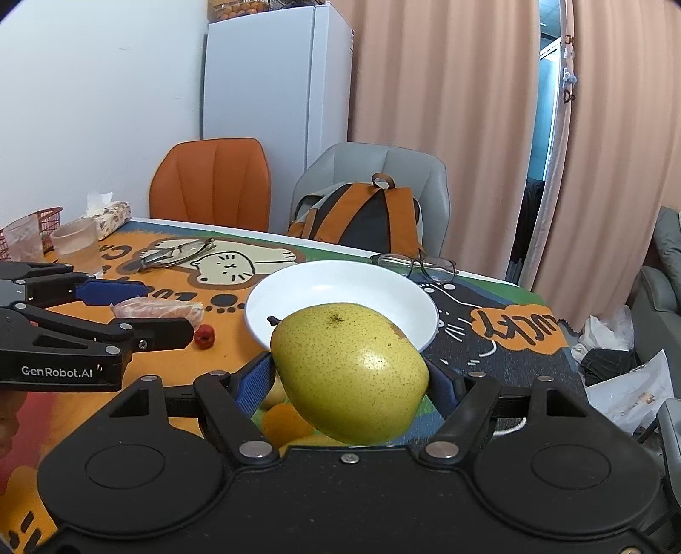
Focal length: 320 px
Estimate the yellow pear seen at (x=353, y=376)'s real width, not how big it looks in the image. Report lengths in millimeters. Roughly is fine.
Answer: Approx. 50 mm
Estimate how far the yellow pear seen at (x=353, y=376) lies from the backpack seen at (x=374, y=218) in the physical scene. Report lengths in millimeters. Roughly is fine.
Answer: Approx. 711 mm
